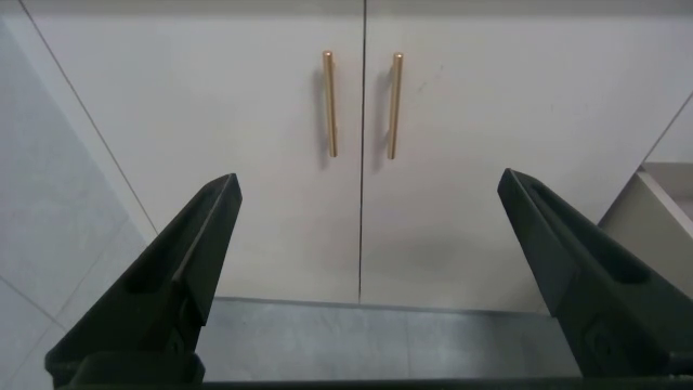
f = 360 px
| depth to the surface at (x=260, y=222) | 60.6 cm |
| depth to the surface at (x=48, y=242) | 46.4 cm |
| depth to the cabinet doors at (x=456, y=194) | 54.6 cm |
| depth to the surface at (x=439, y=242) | 62.8 cm |
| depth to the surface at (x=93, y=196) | 53.1 cm |
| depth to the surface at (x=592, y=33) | 37.4 cm |
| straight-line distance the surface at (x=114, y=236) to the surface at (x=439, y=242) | 54.7 cm |
